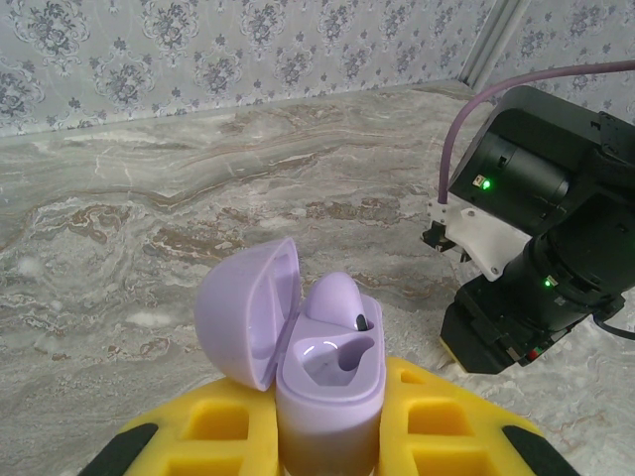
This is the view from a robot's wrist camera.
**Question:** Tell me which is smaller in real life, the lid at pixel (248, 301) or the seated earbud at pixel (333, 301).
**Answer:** the seated earbud

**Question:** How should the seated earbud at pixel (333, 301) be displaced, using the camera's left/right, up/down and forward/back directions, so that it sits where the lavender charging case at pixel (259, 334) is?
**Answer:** 1.4 centimetres left, then 0.4 centimetres down, then 1.5 centimetres back

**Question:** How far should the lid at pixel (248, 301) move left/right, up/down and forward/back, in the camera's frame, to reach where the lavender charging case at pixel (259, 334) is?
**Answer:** 0.1 centimetres right, then 0.7 centimetres down, then 0.5 centimetres forward

